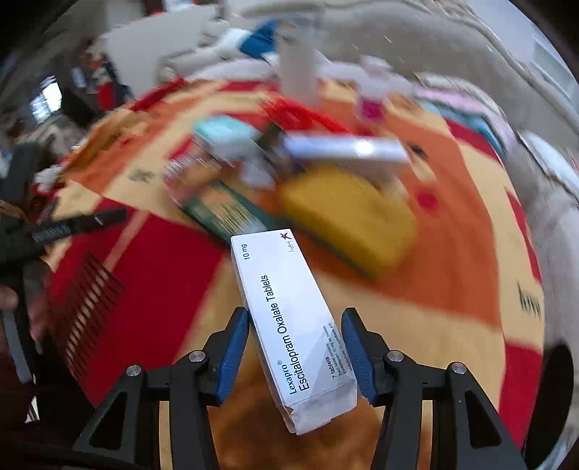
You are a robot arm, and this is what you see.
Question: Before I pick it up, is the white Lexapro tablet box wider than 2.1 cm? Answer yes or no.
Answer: Yes.

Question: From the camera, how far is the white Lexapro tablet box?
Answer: 11.1 cm.

